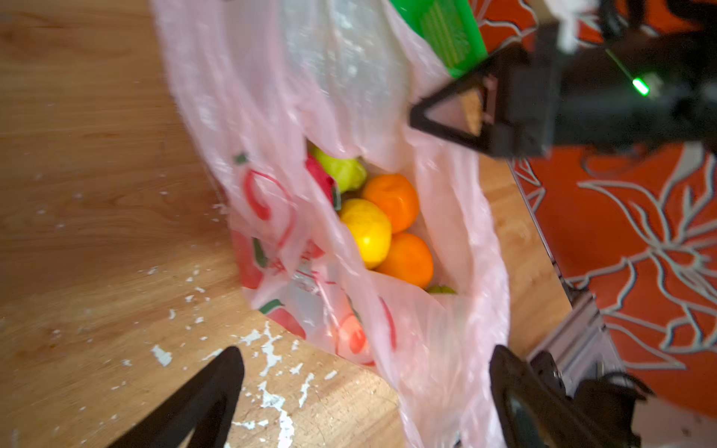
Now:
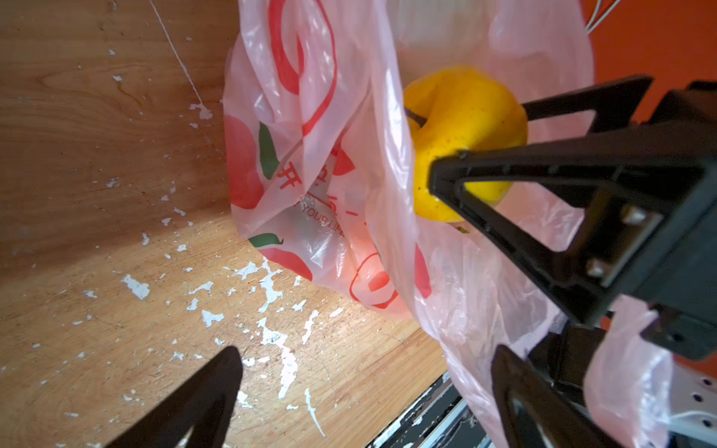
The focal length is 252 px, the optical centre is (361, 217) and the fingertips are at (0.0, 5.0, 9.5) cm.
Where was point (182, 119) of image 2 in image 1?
[206, 216]
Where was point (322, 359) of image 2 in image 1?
[317, 423]
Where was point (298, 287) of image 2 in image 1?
[296, 351]
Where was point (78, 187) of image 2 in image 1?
[128, 276]
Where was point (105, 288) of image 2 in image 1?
[138, 357]
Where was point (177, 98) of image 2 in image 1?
[204, 201]
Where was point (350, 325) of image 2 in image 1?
[345, 388]
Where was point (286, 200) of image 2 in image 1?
[279, 281]
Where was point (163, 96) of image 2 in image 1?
[194, 201]
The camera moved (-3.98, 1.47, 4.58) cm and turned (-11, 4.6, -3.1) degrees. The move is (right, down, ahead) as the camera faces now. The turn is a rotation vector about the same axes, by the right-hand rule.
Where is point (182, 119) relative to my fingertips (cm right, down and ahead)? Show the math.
Same point in image 1: (206, 216)
Lens distortion: small, but non-square pixels can throw off triangulation
Estimated depth ≈ 20.9 cm
Right of the camera ≈ -15.0 cm
Down from the camera ≈ -7.7 cm
From the fingertips = (right, down, depth) − fingertips = (-15.0, -7.7, 20.9) − (0.0, 5.0, 9.5) = (-15.0, -12.7, 11.4) cm
Between the fingers? no
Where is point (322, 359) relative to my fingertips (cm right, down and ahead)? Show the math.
Same point in image 1: (317, 423)
Lens distortion: small
Without the rotation = (317, 423) rotated by (11, -4.6, 3.1) degrees = (294, 352)
Shift in x = 294 − 322 = -28 px
Pixels from centre = 294 − 361 = -67 px
Depth = (focal length × move right − pixels from centre × move ahead) / shift = (252 × (-3.98) − (-67) × 4.58) / (-28) = (-1002.96 − (-306.86)) / (-28) = -696.1 / (-28) = 24.9 cm
Right of the camera ≈ -3.9 cm
Down from the camera ≈ 13.2 cm
From the fingertips = (right, down, depth) − fingertips = (-3.9, 13.2, 24.9) − (0.0, 5.0, 9.5) = (-3.9, 8.2, 15.4) cm
Between the fingers? no
